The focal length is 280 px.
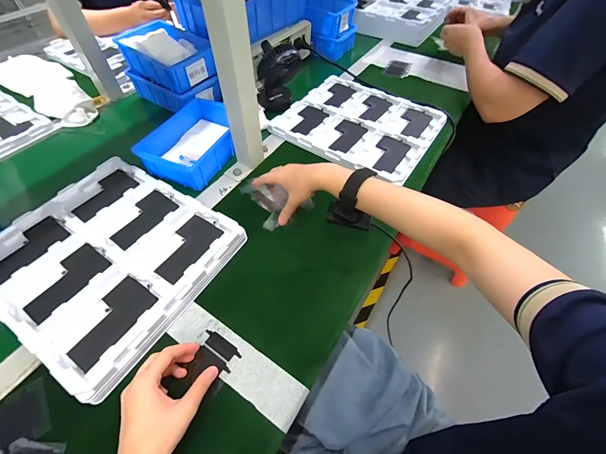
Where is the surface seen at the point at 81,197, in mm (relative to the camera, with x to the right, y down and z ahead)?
(-379, -51, 480)

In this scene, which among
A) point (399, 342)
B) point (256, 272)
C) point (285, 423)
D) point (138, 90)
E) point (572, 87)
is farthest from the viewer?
point (399, 342)

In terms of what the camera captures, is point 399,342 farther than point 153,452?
Yes

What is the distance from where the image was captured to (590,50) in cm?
48.4

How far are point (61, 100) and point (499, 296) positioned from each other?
0.892 m

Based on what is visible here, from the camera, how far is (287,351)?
0.361 meters

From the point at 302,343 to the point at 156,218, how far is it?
0.300 meters

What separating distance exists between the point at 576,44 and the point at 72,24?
96.1cm

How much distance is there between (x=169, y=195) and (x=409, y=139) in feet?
1.590

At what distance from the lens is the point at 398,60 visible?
837 millimetres

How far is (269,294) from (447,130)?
540 mm

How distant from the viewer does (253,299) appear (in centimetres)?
40.2

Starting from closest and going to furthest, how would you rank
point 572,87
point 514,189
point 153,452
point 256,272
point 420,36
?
point 153,452
point 256,272
point 572,87
point 514,189
point 420,36

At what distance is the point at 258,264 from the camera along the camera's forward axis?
17.03 inches

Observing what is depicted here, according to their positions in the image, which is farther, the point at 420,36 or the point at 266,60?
the point at 420,36

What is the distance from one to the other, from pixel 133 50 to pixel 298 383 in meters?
0.720

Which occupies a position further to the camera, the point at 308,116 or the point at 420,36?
the point at 420,36

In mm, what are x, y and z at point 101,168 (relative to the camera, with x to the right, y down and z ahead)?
(-371, -108, 516)

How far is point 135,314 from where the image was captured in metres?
0.365

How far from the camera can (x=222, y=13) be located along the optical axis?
35.5 cm

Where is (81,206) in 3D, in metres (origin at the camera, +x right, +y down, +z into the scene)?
(-0.368, -0.033, 0.466)

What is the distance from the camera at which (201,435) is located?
1.002 feet

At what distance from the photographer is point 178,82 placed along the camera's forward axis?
590mm
